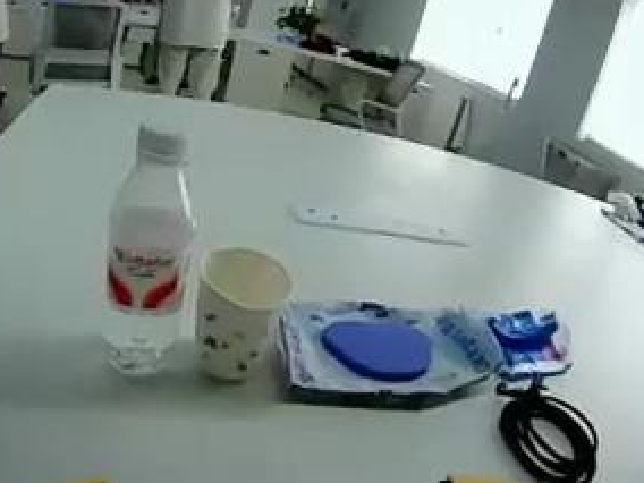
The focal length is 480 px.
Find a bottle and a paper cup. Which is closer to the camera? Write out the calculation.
Bottle: pixel (153, 218), depth: about 26.8 cm
Paper cup: pixel (243, 282), depth: about 35.4 cm
Comparison: 26.8 < 35.4
Closer: bottle
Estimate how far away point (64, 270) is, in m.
0.412
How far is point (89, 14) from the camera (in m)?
2.136
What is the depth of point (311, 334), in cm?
41.3
